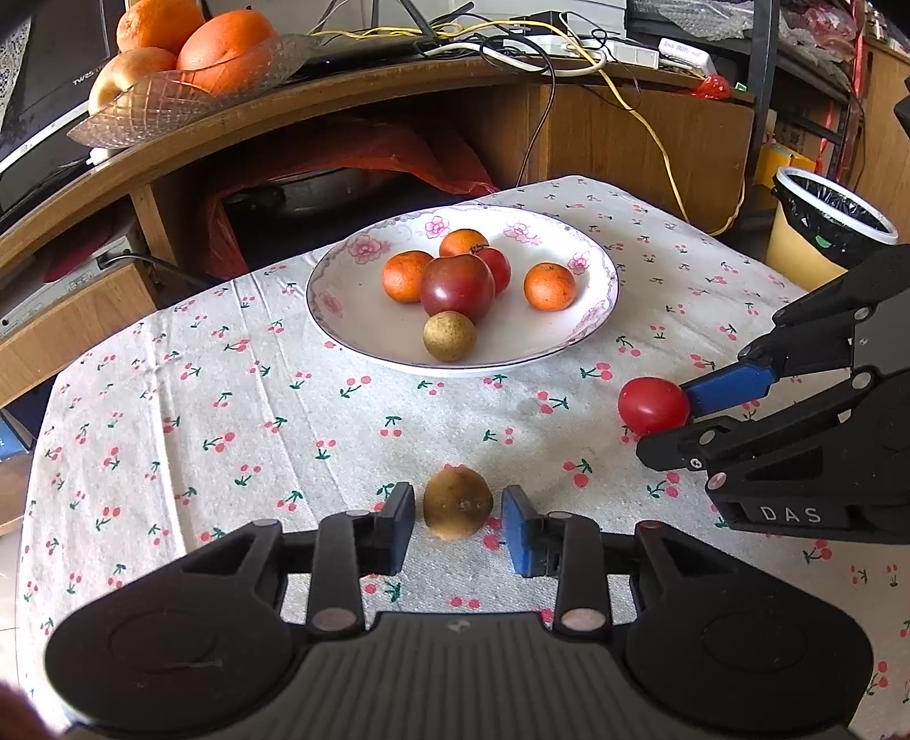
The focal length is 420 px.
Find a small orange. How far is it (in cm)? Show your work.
Pixel: (551, 288)
Opposite edges: (523, 286), (576, 286)
Apparent span = 576 - 523 = 53 px
Physical span ~ 3.1 cm
Distance = focal length * physical span / apparent span = 420 * 3.1 / 53 = 24.6 cm
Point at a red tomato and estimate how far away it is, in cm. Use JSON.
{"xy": [652, 404], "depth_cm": 17.0}
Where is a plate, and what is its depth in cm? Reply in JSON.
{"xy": [348, 304], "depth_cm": 24.8}
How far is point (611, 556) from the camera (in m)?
0.089
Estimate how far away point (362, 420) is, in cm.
20.1
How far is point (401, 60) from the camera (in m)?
0.346
